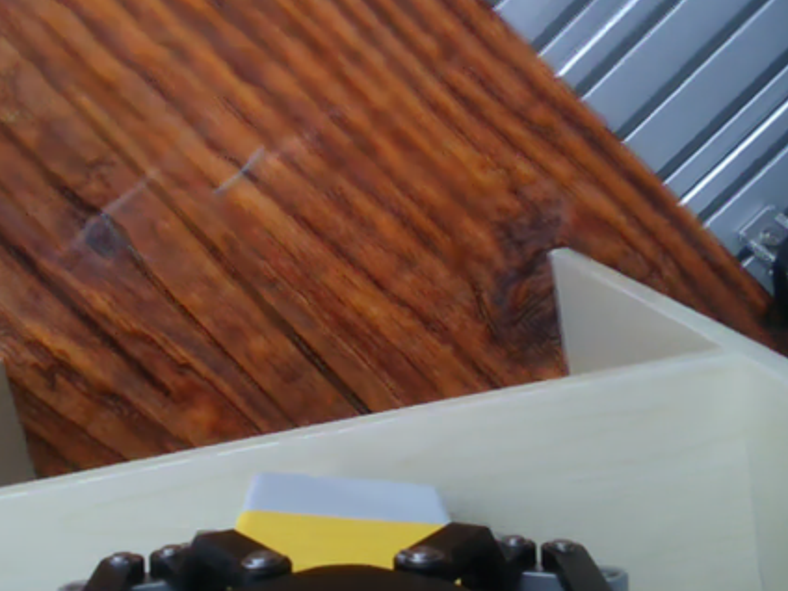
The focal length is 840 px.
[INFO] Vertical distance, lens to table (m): 0.56
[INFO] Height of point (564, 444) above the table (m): 0.26
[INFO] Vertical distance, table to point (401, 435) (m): 0.26
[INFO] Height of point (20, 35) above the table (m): 0.00
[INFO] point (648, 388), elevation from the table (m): 0.26
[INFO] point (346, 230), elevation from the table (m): 0.00
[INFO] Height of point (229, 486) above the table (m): 0.26
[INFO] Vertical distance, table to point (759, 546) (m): 0.26
